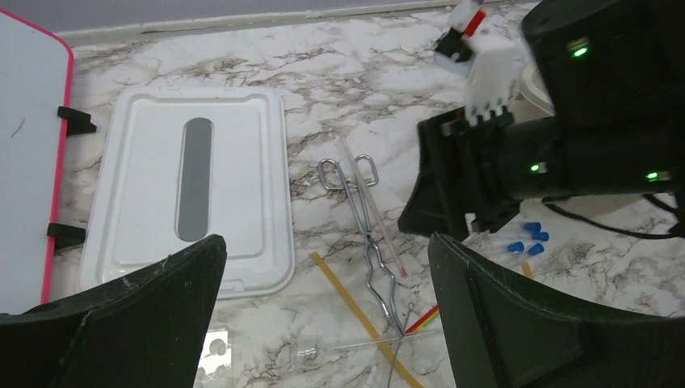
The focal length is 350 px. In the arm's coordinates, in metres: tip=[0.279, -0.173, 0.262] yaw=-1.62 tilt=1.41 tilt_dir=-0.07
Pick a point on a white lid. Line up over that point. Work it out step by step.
White lid: at (193, 183)
Spot straight below the gripper: (303, 337)
Error right in the image ≈ -0.137 m
Error up in the image ≈ 0.163 m
Image right, in the arm's axes = (cos(yaw), sin(yaw)) = (cos(-1.62), sin(-1.62)) = (-0.049, -0.999)
Image up, in the arm's axes = (-sin(yaw), cos(yaw)) = (0.999, -0.049)
Move = error right × image right + error up × image up = -0.137 × (-0.049, -0.999) + 0.163 × (0.999, -0.049) = (0.170, 0.129) m
Goal = tip + move = (0.279, -0.173) + (0.170, 0.129) = (0.449, -0.044) m
Distance to move = √(0.170² + 0.129²) = 0.213 m
Lined up already (within 0.02 m)? 0.213 ≥ 0.02, so no
